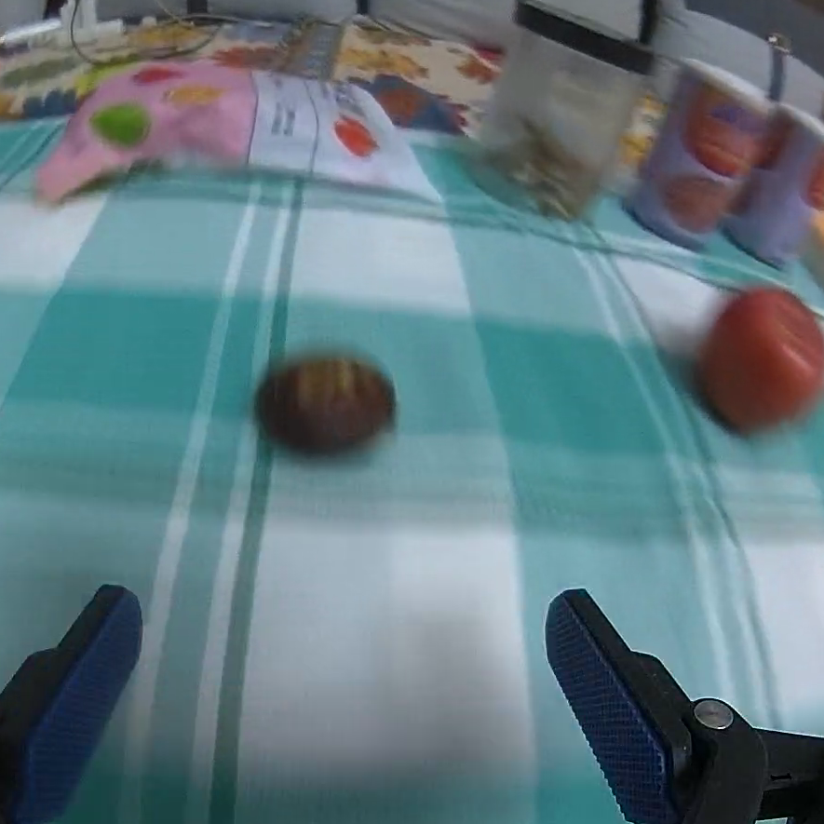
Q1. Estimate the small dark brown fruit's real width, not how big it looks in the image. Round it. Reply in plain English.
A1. Close to 4 cm.

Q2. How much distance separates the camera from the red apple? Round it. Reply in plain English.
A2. Maybe 18 cm.

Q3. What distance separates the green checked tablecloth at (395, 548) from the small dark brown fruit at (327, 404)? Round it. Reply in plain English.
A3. Estimated: 5 cm.

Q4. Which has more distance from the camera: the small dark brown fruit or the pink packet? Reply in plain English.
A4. The pink packet is the farther one.

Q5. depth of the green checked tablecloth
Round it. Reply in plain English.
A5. Around 16 cm.

